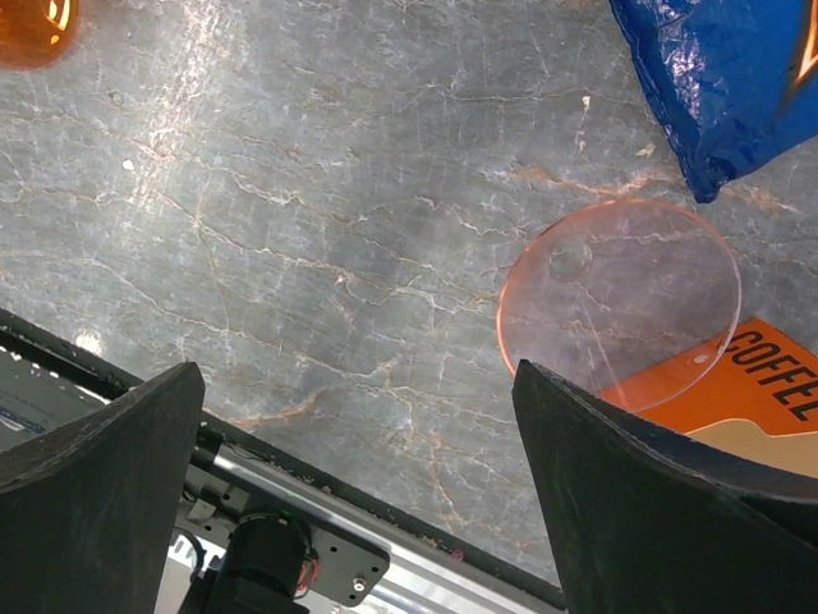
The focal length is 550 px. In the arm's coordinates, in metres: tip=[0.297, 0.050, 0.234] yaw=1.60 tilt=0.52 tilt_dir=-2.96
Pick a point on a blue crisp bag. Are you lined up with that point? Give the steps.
Blue crisp bag: at (758, 69)
Where the gripper would land: (388, 211)
Gap right in the picture ≈ 0.186 m
Gap up in the picture ≈ 0.083 m
Picture right, in the arm's axes = (cos(yaw), sin(yaw)) = (cos(1.60), sin(1.60)) = (-0.029, 1.000)
Picture up, in the arm's axes = (-sin(yaw), cos(yaw)) = (-1.000, -0.029)
Move = gap right × picture right + gap up × picture up = 0.186 × (-0.029, 1.000) + 0.083 × (-1.000, -0.029) = (-0.088, 0.184) m
New position = tip + move = (0.297, 0.050) + (-0.088, 0.184) = (0.209, 0.234) m
Distance to move = √((-0.088)² + 0.184²) = 0.204 m
Lined up (within 0.02 m)? 0.204 ≥ 0.02, so no
